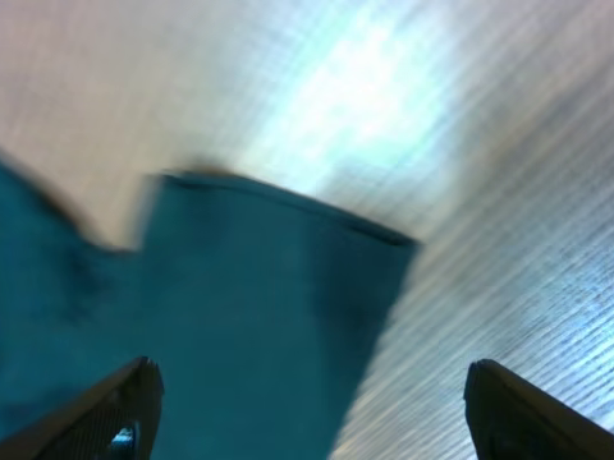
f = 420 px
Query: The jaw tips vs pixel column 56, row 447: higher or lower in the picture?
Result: higher
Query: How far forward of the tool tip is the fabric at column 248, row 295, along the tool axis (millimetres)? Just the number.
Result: 77
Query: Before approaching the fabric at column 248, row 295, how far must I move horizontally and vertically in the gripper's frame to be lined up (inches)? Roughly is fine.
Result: left by 1 and down by 1
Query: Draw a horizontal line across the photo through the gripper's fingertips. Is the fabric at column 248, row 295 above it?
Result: yes
